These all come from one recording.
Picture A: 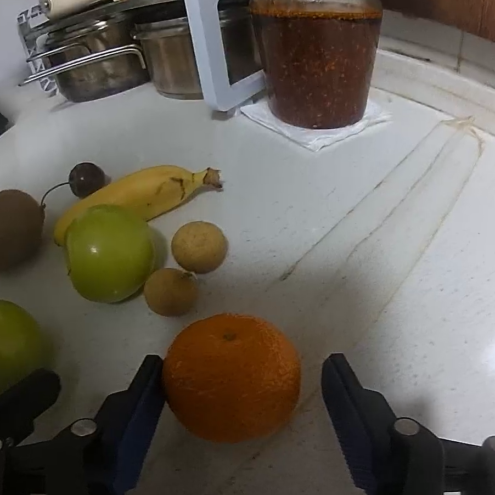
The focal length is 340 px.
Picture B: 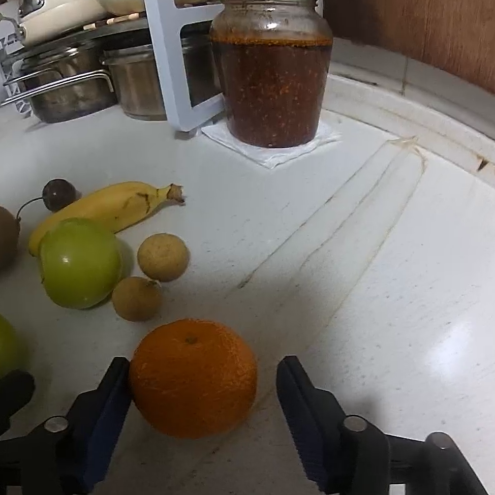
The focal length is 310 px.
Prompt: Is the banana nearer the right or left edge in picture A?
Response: left

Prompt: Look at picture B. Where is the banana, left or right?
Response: left

